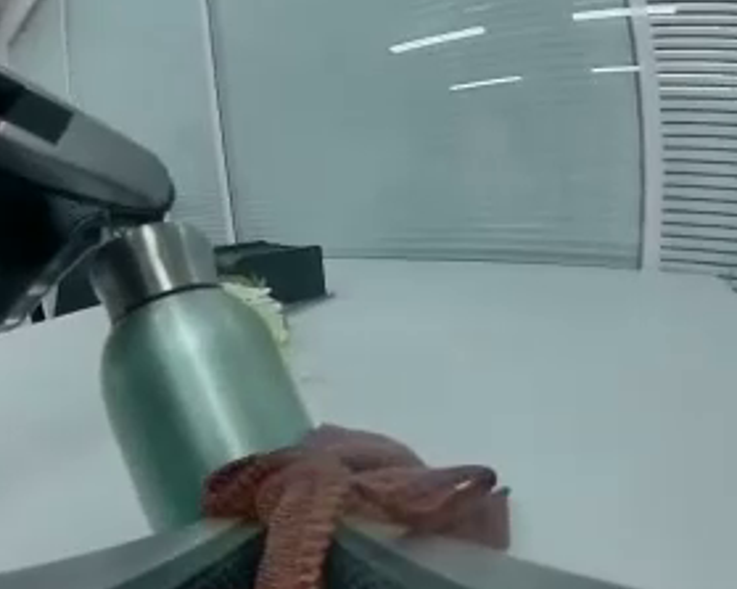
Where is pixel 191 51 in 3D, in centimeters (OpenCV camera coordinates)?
(-54.1, -80.6, 111.4)

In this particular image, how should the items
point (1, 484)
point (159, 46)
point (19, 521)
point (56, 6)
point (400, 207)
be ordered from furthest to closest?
1. point (56, 6)
2. point (159, 46)
3. point (400, 207)
4. point (1, 484)
5. point (19, 521)

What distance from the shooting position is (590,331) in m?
0.409

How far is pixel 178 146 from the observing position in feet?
4.088

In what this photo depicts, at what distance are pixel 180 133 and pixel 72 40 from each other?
1.053m

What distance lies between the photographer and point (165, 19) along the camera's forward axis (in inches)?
44.61

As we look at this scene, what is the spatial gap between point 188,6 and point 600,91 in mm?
1208

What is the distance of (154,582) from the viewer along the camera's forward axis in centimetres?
5.8

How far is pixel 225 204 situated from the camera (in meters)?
1.198

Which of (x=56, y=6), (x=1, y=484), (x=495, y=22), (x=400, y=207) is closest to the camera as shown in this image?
(x=1, y=484)

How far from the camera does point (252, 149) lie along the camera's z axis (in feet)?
3.616

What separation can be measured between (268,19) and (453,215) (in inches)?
29.02

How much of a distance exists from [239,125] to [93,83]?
38.65 inches

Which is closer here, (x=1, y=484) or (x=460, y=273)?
(x=1, y=484)

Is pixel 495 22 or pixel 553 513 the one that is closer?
pixel 553 513

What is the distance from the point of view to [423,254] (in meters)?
0.944

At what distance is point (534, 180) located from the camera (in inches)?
31.17

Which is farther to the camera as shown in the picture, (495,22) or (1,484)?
(495,22)

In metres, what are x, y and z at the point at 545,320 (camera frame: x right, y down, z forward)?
(0.201, 0.028, 0.450)

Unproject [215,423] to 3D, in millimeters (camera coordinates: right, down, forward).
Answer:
(-50, 43, 122)

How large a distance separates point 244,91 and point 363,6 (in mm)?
420

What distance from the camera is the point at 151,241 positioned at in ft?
0.433

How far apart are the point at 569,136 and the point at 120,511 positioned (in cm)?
88.1
